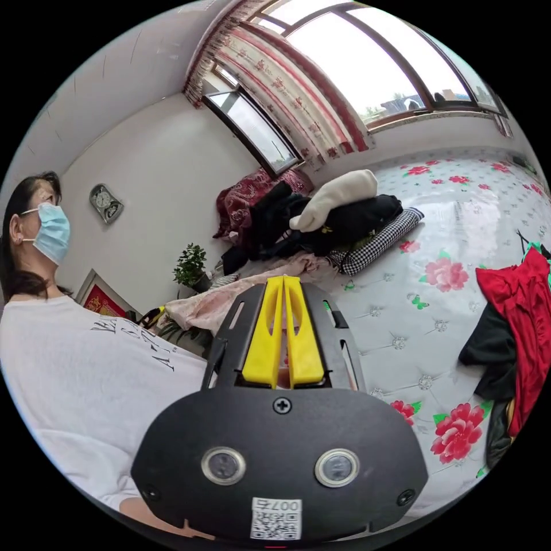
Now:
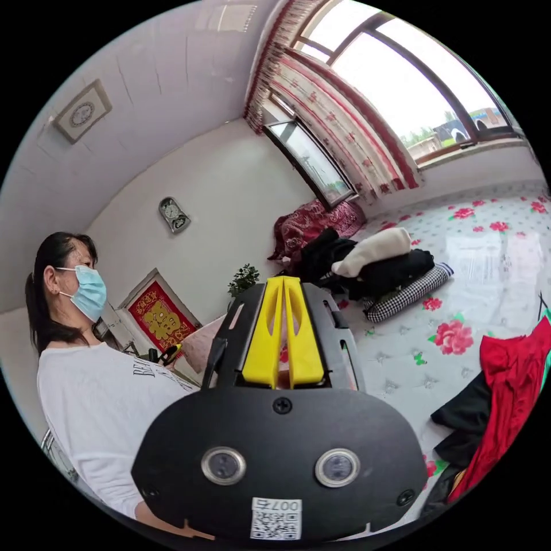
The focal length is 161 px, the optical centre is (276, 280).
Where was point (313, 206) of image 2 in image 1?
[257, 176]
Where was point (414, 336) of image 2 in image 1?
[403, 280]
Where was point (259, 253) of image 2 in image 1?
[203, 232]
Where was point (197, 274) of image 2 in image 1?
[137, 267]
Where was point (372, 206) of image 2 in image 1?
[319, 172]
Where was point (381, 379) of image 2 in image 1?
[384, 333]
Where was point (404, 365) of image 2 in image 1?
[404, 312]
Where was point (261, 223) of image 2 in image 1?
[202, 199]
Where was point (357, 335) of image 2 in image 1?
[334, 292]
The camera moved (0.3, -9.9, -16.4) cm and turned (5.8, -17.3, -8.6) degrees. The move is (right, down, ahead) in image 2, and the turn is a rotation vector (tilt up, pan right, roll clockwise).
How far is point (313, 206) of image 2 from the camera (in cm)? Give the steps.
Match in image 1: (257, 176)
Lens distortion: too large to triangulate
Depth ≈ 194.2 cm
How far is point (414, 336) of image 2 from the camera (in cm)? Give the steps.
Match in image 1: (403, 280)
Lens distortion: too large to triangulate
Depth ≈ 45.1 cm
